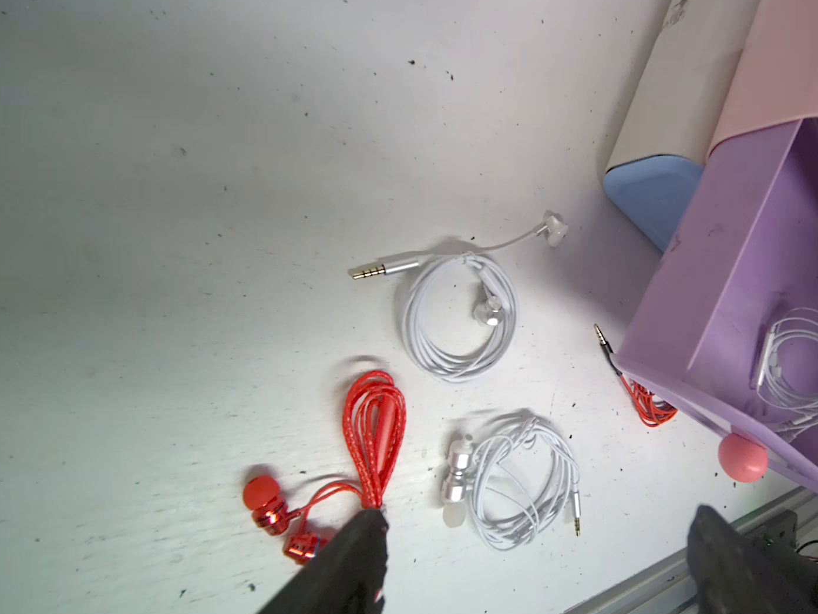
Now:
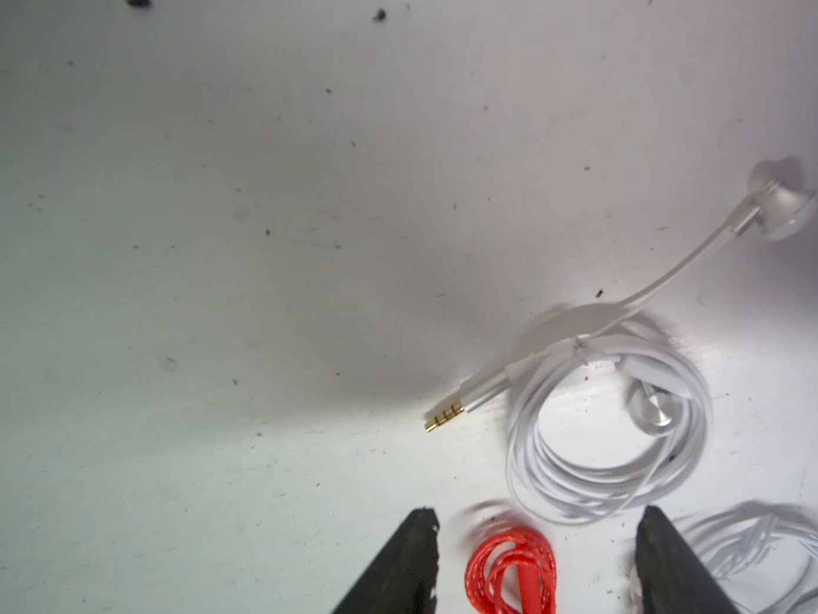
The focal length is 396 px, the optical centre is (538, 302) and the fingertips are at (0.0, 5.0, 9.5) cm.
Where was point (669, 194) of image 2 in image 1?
[512, 204]
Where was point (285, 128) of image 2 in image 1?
[343, 74]
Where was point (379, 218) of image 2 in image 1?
[374, 142]
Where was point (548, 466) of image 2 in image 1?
[420, 336]
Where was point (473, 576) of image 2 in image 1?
[349, 405]
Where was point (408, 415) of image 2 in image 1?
[340, 266]
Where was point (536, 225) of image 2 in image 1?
[452, 188]
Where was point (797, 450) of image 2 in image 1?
[551, 378]
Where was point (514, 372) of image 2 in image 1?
[420, 260]
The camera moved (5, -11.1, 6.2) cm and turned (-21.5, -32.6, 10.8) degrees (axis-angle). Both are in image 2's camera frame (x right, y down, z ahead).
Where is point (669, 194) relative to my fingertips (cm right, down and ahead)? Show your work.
In image 1: (512, 204)
Lens distortion: small
Corrected for the turn = (512, 204) rotated by (21.5, 32.6, -10.8) degrees = (734, -28)
Disparity in y = -28 - 194 = -222 px
Pixels from centre = -28 - 302 = -330 px
Depth = (focal length * move down - pixels from centre * move ahead) / disparity = (396 * (-11.1) - (-330) * 6.2) / (-222) = (-4395.6 - (-2046)) / (-222) = -2349.6 / (-222) = 10.6 cm
Right of the camera ~ 3.5 cm
Down from the camera ~ -2.7 cm
Offset = (right, down, depth) - fingertips = (3.5, -2.7, 10.6) - (0.0, 5.0, 9.5) = (3.5, -7.7, 1.1) cm
Is that point where the fingertips would close? no
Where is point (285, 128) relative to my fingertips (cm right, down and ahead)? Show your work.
In image 1: (343, 74)
Lens distortion: small, but non-square pixels can throw off triangulation
Depth by eye ~ 9.5 cm
Right of the camera ~ -6.1 cm
Down from the camera ~ -3.9 cm
Offset = (right, down, depth) - fingertips = (-6.1, -3.9, 9.5) - (0.0, 5.0, 9.5) = (-6.1, -8.9, 0.0) cm
Is that point where the fingertips would close? no
